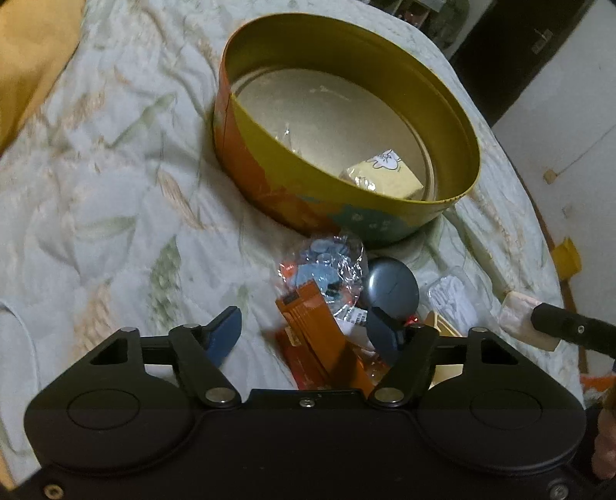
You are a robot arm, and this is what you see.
In terms of distance to the camera, between pixel 376,35 and pixel 397,210 the larger belongs to pixel 376,35.
The estimated depth of pixel 461,379 from the camera is six centimetres.
Looking through the camera, pixel 394,242 is about twenty-five centimetres away.
Of pixel 420,312 and pixel 253,376, the one nearer the lens is pixel 253,376.
